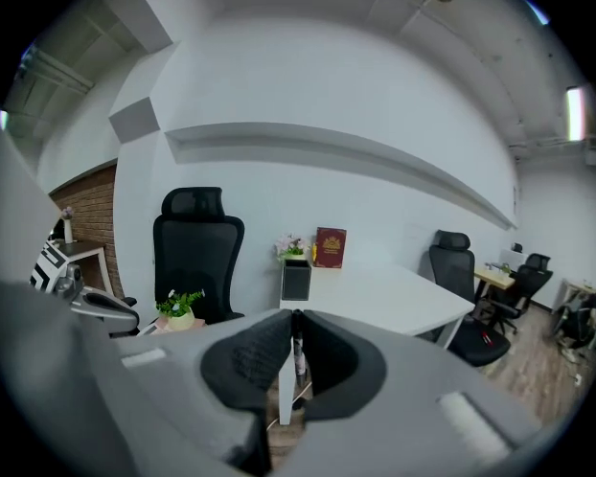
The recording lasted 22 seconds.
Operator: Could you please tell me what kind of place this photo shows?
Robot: It looks like an office with white walls and a wood-look floor.
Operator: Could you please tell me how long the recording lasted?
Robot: 22 seconds
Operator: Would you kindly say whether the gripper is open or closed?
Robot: Closed, or nearly closed
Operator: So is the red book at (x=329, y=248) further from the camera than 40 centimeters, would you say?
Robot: Yes
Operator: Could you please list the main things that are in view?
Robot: There are black mesh chairs, tables, a dark red book, a black holder, pink flowers and a potted green plant.
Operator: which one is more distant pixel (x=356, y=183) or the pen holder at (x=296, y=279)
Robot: Pixel (x=356, y=183)
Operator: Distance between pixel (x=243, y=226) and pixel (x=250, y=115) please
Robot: Roughly 55.7 centimeters
